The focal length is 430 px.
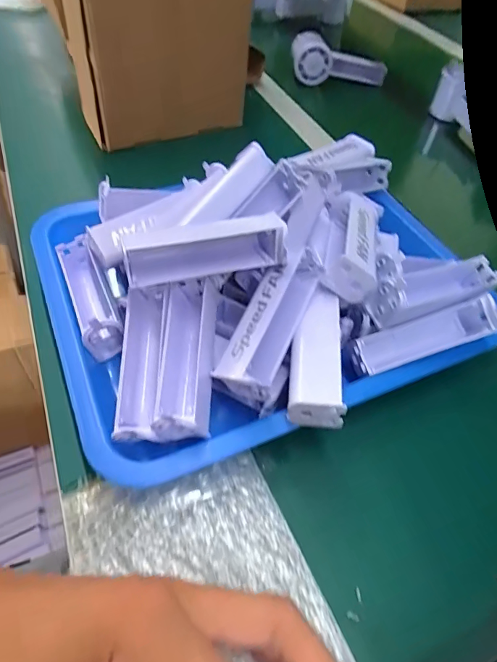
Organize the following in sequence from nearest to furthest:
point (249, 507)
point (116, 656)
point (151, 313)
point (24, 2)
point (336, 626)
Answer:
1. point (116, 656)
2. point (336, 626)
3. point (249, 507)
4. point (151, 313)
5. point (24, 2)

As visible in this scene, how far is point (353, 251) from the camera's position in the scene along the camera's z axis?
288mm

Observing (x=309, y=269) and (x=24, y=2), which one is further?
(x=24, y=2)

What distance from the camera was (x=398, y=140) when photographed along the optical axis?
1409mm

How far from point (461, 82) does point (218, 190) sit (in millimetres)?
546

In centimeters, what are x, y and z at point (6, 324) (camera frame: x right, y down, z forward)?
(-43.7, -1.2, 78.5)

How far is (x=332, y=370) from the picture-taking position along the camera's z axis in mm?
259

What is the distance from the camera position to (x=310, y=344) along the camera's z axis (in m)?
0.274

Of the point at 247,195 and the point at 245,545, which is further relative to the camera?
the point at 247,195

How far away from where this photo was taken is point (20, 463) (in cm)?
89.7

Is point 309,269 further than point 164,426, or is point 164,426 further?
point 309,269

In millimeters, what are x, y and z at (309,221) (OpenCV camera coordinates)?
(49, -87, 345)

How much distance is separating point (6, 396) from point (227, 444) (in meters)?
0.636

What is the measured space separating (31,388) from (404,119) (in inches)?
51.34

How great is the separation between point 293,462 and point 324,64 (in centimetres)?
65.2

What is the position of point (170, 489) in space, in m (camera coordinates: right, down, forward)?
(-0.047, 0.096, 0.262)

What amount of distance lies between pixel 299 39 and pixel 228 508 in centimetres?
70.1

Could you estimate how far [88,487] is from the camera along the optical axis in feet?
0.852

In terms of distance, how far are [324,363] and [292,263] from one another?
0.070 meters

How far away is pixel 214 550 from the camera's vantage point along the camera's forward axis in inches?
9.59

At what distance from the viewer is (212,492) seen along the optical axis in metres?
0.264

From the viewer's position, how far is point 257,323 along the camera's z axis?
0.269 m

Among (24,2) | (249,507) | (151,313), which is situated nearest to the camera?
(249,507)
